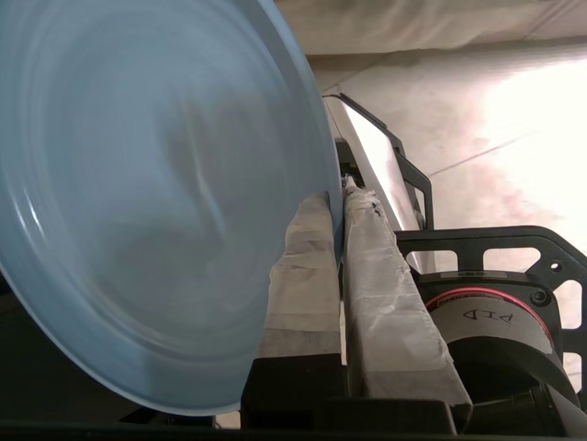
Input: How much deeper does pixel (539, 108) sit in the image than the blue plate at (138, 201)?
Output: approximately 71.8 cm
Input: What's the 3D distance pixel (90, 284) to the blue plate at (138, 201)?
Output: approximately 5.3 cm
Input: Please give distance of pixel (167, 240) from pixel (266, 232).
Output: approximately 6.3 cm
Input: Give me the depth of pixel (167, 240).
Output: approximately 21.3 cm
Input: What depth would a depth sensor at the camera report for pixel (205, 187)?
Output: approximately 19.5 cm
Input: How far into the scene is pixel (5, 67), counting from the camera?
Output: approximately 18.2 cm
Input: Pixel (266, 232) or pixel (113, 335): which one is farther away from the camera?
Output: pixel (113, 335)
